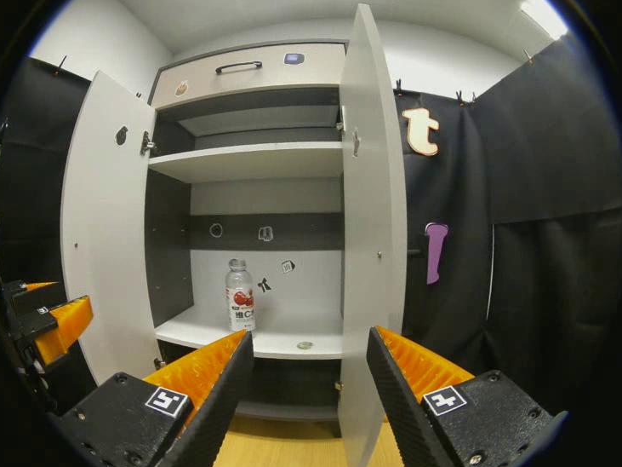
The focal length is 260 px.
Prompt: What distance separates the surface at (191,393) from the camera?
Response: 0.074 m

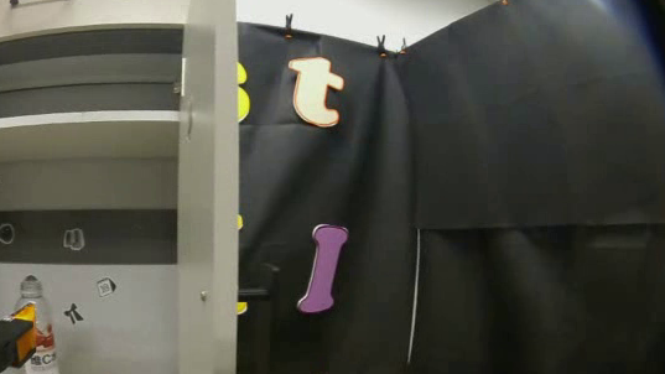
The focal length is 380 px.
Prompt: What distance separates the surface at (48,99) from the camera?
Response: 0.617 m

